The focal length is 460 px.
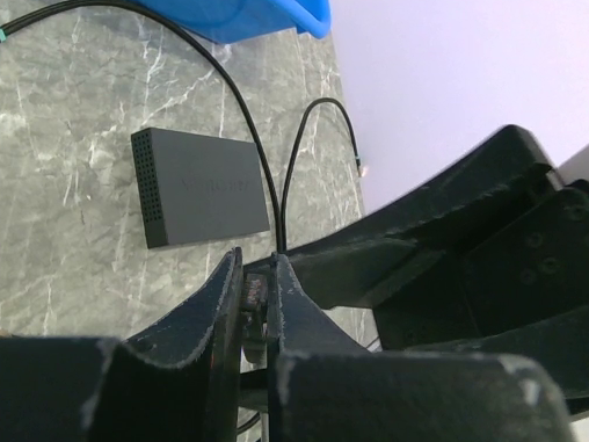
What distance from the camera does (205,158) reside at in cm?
42.6

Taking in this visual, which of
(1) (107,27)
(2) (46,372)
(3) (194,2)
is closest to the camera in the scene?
(2) (46,372)

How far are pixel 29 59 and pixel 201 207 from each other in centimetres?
17.7

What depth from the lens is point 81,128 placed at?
341 mm

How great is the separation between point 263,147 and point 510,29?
480 mm

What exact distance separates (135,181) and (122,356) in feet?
1.209

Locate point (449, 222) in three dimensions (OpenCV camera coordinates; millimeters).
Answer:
(53, 0, 158)

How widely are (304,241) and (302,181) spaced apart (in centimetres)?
8.9

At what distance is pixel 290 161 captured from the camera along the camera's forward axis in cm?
61.5

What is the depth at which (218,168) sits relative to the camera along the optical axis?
442 mm

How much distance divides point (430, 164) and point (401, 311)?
668 mm

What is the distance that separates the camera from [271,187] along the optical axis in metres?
0.566

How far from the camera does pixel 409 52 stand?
821mm

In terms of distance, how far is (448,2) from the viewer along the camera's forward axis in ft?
2.575

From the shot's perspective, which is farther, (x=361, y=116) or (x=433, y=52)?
(x=361, y=116)

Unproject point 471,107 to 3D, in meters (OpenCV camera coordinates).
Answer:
(0.300, -0.194, 0.775)

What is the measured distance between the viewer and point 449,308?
173mm

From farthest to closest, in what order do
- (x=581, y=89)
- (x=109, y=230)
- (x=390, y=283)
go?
(x=581, y=89) > (x=109, y=230) > (x=390, y=283)

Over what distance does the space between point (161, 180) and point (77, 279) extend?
0.336ft

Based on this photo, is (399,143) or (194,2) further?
(399,143)

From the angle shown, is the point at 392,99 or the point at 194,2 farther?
the point at 392,99

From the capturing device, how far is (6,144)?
288mm

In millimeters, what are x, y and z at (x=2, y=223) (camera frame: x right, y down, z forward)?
(-185, 2, 279)
